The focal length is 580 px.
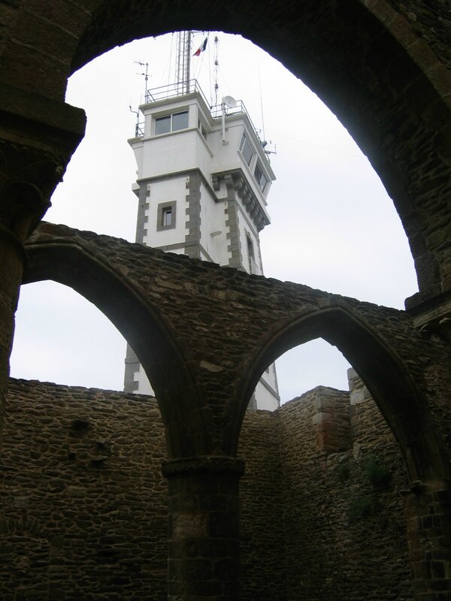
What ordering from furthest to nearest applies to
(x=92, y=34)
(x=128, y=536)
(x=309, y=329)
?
(x=128, y=536) → (x=309, y=329) → (x=92, y=34)

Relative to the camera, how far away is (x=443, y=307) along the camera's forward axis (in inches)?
182

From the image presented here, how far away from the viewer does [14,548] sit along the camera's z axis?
8.33 meters

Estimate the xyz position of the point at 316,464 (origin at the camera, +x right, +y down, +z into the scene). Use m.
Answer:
(1.69, 3.04, 10.82)

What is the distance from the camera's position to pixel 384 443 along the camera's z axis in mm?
9438

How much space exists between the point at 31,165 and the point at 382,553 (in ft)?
28.3

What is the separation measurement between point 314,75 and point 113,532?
7.38 metres

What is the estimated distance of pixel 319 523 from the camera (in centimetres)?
1048

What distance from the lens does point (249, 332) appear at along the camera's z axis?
7.03 metres

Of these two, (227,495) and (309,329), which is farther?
(309,329)

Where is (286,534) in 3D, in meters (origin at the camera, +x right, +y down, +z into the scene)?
(1.15, 4.46, 11.14)

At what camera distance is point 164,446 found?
33.2ft

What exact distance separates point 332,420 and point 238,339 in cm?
464

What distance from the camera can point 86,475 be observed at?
930cm

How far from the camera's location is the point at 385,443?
942 centimetres

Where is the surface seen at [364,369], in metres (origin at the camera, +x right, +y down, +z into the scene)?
(1.92, 0.95, 8.06)

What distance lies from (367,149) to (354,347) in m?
3.51

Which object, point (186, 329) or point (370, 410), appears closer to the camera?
point (186, 329)

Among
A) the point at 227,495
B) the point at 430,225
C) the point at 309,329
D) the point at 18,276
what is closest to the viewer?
the point at 18,276

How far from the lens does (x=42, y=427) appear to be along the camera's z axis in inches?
360

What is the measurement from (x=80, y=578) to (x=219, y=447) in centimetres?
416

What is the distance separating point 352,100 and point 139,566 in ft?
25.0

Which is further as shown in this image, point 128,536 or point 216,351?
point 128,536
